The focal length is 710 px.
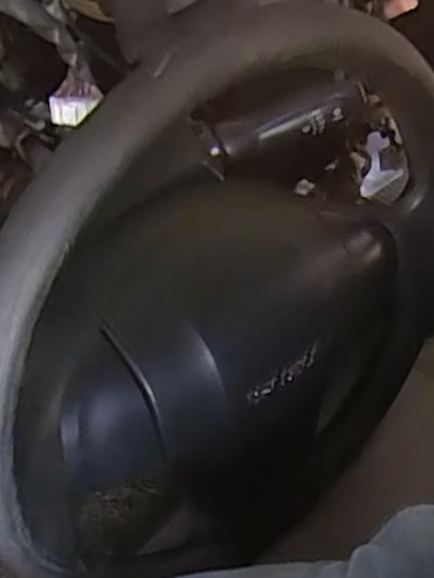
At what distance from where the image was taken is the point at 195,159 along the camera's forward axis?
49.1cm

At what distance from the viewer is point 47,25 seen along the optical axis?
0.538 meters

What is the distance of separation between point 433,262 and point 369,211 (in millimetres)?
68

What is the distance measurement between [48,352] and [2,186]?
0.265 m

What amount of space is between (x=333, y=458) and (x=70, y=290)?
11.28 inches

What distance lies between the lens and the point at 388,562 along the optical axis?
1.294 feet

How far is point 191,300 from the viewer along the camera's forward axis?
42.2cm

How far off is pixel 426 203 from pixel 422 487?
0.804ft

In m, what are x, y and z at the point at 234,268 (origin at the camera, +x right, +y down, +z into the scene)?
(0.011, -0.012, 0.437)

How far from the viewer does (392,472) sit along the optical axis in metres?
0.585

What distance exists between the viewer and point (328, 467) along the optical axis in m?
0.566

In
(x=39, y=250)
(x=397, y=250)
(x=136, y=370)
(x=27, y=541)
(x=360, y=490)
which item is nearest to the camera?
(x=39, y=250)

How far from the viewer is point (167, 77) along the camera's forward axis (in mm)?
306

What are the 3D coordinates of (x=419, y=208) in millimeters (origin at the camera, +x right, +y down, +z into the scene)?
(137, -53, 488)

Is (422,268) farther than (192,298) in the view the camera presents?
Yes

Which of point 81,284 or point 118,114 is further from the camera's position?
point 81,284

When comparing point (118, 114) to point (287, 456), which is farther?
point (287, 456)

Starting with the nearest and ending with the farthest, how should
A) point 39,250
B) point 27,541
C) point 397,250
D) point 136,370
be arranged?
1. point 39,250
2. point 27,541
3. point 136,370
4. point 397,250

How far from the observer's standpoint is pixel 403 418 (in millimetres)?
600

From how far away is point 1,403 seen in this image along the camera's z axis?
0.990 feet

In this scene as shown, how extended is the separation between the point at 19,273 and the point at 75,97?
0.323m

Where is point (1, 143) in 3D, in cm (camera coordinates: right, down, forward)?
(-18.9, -12.6, 65.2)

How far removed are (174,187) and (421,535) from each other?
10.43 inches
